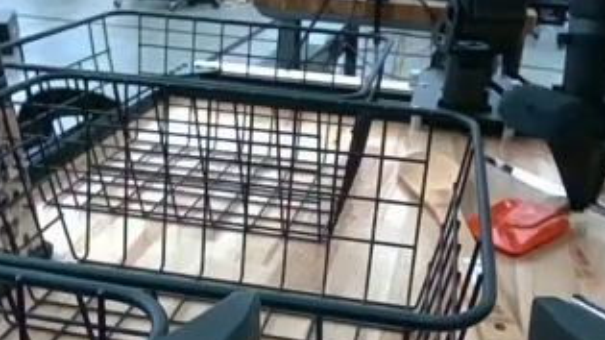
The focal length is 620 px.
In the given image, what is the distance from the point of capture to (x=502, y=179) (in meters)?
0.63

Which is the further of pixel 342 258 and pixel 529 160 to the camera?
pixel 529 160

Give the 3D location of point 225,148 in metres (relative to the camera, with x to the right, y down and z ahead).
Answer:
(-0.083, -0.022, 0.695)

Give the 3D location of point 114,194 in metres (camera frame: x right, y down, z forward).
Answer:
(-0.176, 0.025, 0.597)

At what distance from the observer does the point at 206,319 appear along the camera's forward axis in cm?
9.4

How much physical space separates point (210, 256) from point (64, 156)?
215mm

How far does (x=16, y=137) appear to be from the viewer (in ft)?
1.38

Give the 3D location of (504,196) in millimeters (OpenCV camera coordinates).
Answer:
(196, 26, 592)

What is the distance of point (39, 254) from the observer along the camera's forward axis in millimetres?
454

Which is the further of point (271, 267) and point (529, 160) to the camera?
point (529, 160)

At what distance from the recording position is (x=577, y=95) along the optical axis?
1.630 feet

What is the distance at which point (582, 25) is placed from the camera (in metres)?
0.49

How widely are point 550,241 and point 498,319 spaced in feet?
0.49

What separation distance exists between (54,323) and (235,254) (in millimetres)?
145

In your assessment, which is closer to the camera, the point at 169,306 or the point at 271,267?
the point at 169,306

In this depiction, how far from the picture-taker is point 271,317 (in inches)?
16.41

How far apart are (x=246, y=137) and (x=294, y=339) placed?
351mm

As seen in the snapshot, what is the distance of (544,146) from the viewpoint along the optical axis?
2.344 ft

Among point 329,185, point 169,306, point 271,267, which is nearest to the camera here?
point 169,306

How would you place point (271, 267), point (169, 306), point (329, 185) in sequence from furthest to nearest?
point (329, 185), point (271, 267), point (169, 306)

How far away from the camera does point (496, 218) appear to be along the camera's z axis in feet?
1.69

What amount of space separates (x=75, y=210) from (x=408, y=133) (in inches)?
15.59

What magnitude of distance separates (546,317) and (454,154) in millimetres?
618
